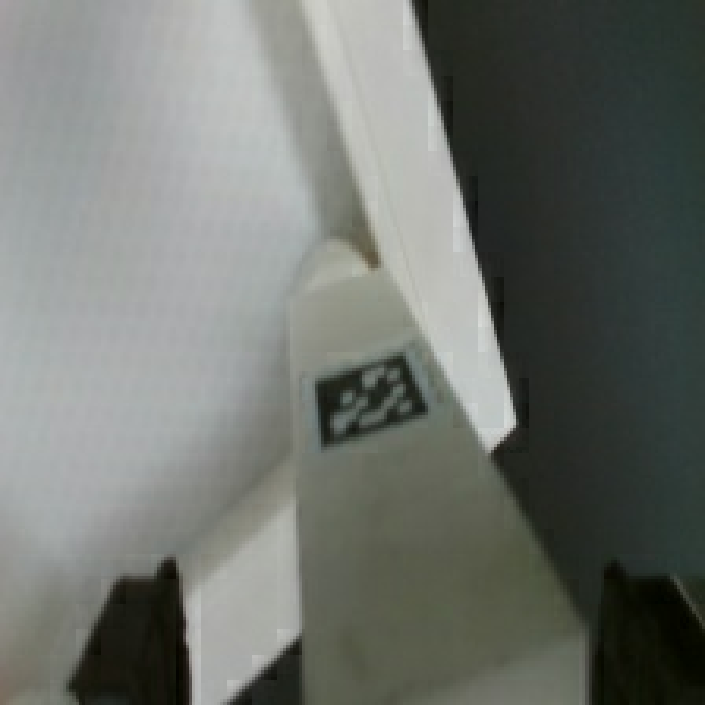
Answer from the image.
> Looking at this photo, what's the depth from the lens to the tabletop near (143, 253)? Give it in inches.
6.8 inches.
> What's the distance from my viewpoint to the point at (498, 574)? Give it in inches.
2.4 inches.
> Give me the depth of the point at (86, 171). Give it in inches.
6.6 inches.
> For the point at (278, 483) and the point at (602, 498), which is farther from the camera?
The point at (602, 498).
